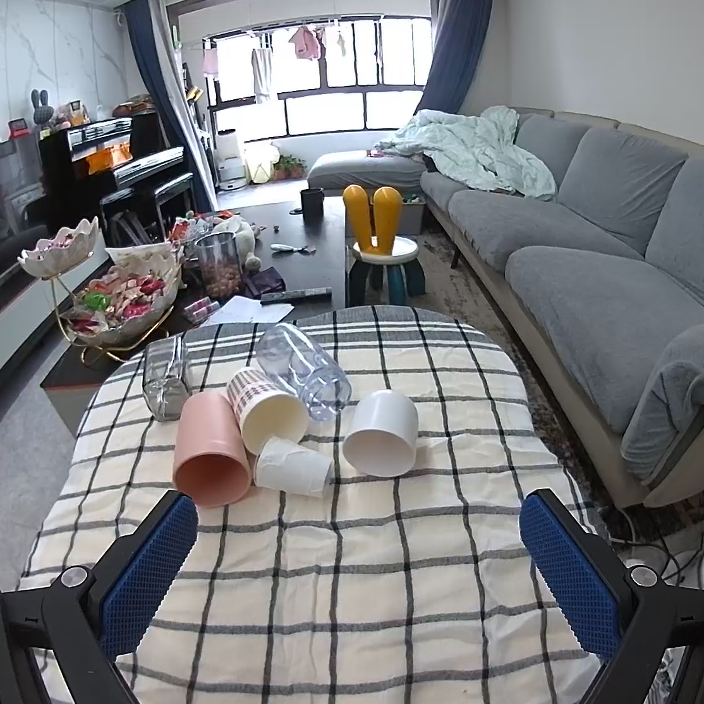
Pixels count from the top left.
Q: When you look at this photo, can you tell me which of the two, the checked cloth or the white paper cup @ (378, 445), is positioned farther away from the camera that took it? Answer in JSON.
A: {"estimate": "white paper cup"}
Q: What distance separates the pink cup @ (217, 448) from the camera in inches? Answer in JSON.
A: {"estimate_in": 12.3}
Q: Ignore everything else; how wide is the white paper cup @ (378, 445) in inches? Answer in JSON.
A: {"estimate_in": 2.3}
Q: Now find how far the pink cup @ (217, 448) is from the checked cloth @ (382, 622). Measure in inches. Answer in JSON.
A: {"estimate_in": 7.7}
